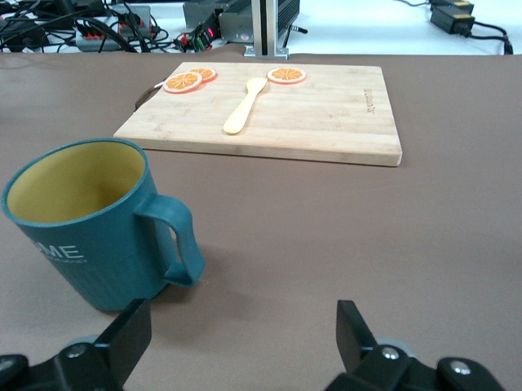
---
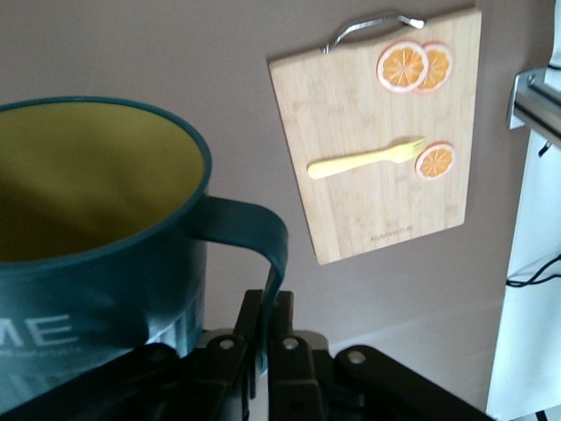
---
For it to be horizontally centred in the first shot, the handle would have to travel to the right.
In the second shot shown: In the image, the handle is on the right.
